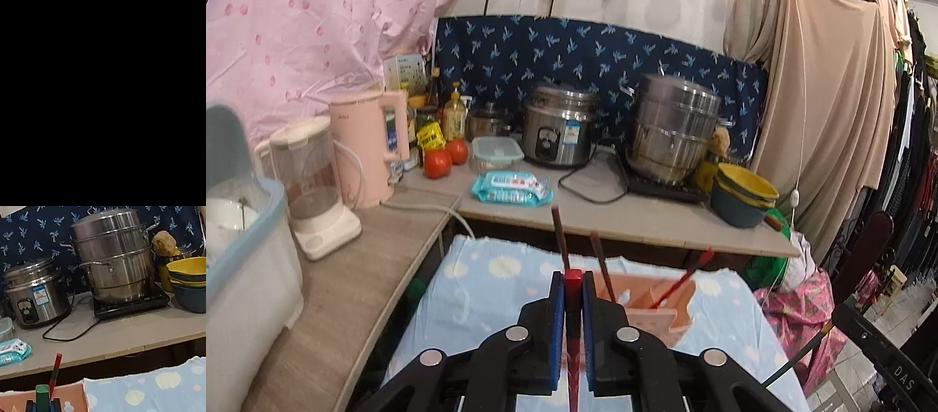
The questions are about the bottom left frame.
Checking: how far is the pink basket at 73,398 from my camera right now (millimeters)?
346 millimeters or so.
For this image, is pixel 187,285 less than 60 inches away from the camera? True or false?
true
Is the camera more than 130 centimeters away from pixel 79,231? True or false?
false
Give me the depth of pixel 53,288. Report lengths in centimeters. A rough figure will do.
92 centimeters from the camera.
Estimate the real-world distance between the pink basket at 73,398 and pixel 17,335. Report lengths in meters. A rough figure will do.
Somewhere around 0.65 meters.
